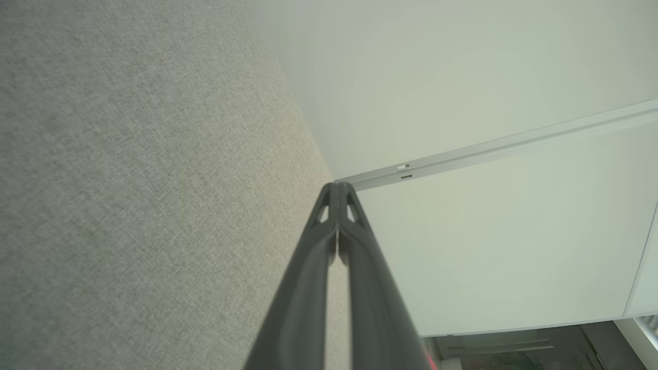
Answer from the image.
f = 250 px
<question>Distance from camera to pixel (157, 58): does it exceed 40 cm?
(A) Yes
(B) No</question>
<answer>B</answer>
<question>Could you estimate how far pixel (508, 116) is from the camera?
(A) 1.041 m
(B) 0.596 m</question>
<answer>B</answer>
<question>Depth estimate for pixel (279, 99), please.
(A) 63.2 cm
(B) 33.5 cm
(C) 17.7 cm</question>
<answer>B</answer>
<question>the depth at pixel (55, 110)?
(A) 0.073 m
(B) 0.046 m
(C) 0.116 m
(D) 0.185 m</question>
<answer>C</answer>
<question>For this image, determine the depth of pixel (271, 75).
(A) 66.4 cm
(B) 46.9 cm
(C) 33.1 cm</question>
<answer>C</answer>
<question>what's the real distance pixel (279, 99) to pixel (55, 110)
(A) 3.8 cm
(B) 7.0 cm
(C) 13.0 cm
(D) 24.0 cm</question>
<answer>D</answer>
